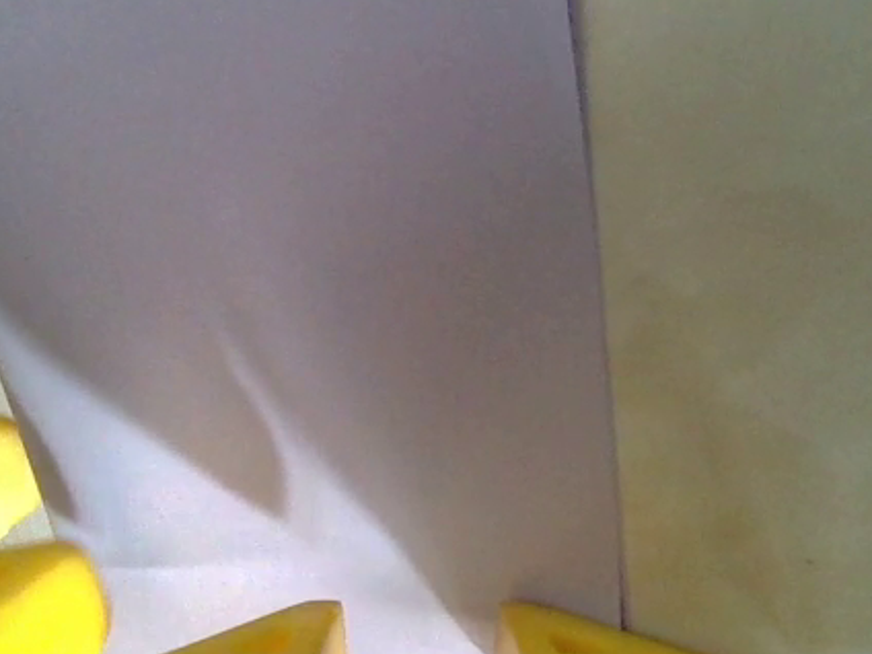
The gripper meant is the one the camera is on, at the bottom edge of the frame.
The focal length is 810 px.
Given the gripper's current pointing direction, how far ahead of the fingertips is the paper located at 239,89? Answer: 2.6 centimeters
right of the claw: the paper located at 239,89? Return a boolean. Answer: false
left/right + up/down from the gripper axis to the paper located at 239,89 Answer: left: 2.1 centimeters, up: 5.8 centimeters
